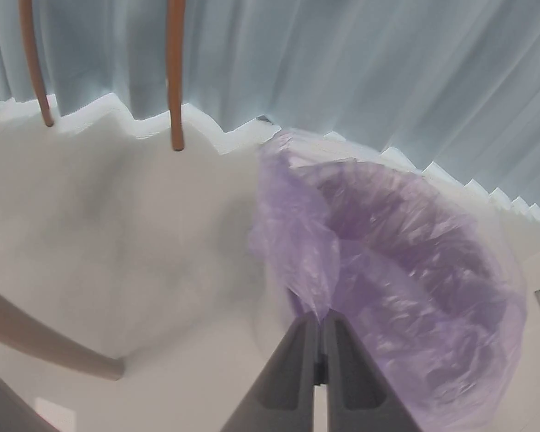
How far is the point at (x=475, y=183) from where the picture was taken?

694mm, roughly.

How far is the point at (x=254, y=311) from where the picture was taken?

356mm, roughly.

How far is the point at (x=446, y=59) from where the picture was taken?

333mm, roughly.

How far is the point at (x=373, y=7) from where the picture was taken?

315mm, roughly.

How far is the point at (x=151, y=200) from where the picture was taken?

425mm, roughly.

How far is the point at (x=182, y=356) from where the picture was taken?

296mm, roughly.

